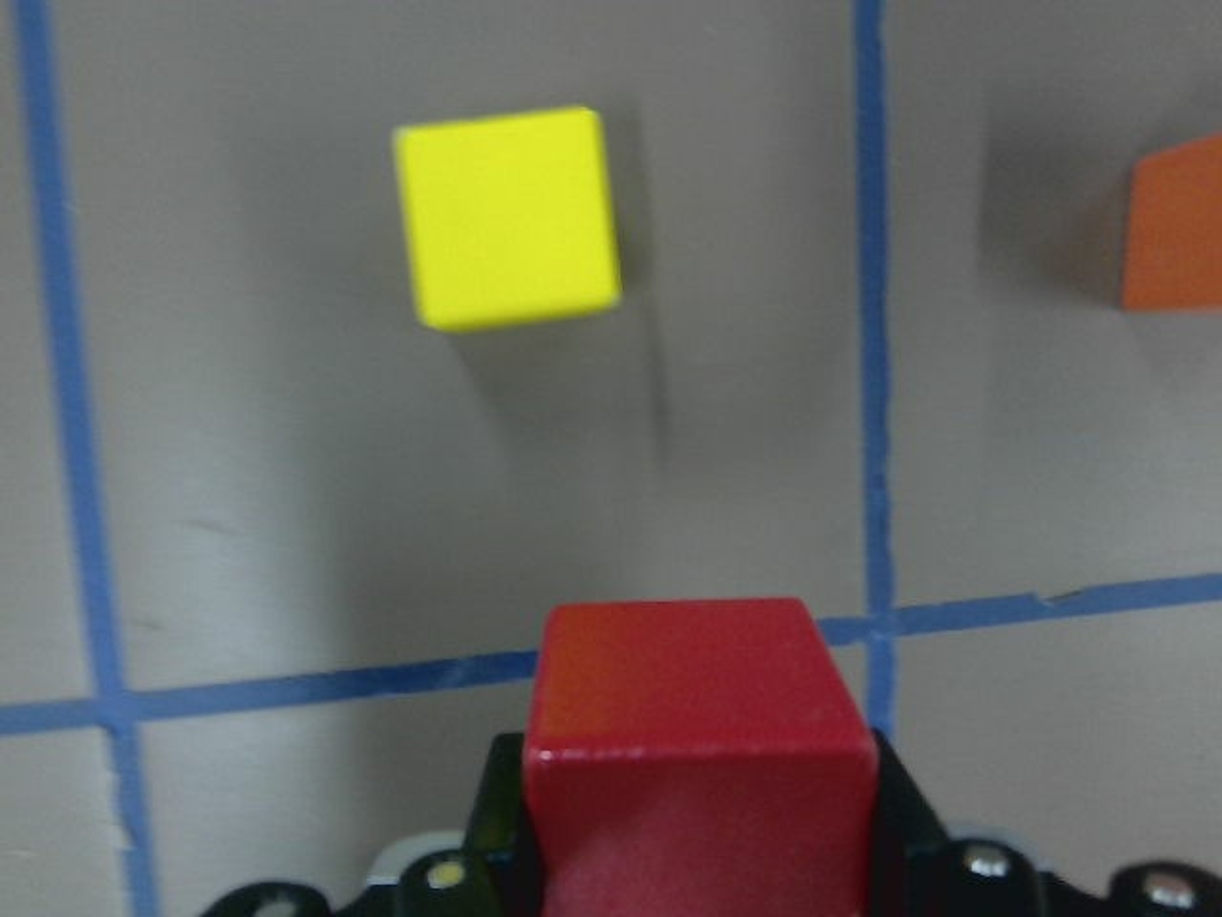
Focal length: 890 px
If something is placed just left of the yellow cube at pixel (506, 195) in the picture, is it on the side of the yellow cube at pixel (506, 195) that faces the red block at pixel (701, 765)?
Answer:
no
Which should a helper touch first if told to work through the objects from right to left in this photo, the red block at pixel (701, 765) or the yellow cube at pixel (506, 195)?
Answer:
the red block
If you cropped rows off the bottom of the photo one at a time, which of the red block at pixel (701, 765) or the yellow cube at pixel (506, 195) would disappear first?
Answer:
the red block
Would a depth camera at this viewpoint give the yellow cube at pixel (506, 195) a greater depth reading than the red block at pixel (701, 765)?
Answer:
yes
